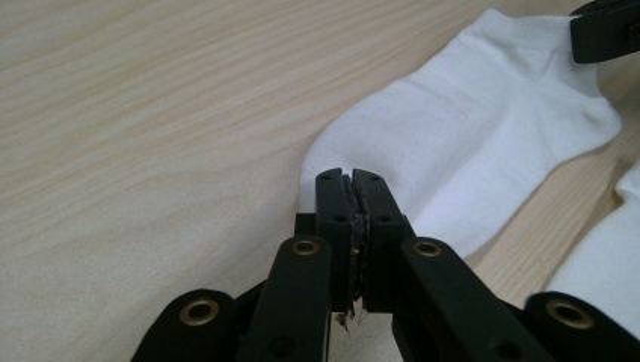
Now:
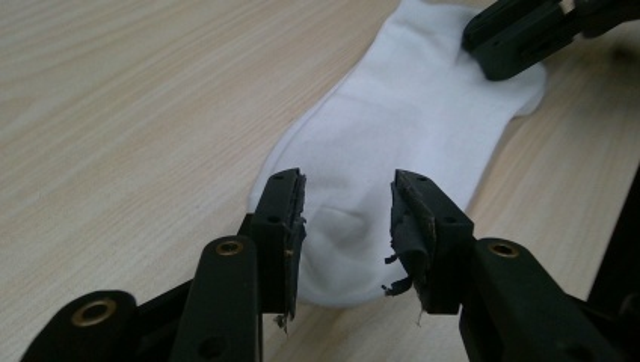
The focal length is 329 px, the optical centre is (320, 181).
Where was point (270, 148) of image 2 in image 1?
hidden
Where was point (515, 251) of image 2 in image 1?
on the gripper
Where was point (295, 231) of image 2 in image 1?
on the gripper
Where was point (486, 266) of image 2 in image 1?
on the gripper
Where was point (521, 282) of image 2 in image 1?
on the gripper
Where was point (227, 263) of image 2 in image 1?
on the gripper
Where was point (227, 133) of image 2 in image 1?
hidden
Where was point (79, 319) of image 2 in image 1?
on the gripper
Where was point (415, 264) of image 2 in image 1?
on the gripper
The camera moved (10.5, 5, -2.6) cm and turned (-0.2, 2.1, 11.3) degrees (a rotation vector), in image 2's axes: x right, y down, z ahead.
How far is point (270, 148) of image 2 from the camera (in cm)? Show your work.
Match in image 1: hidden, so can't triangulate
Estimated depth ≈ 15.2 cm
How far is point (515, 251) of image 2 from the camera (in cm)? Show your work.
Match in image 1: it moves with the camera, so can't triangulate
Estimated depth ≈ 6.7 cm
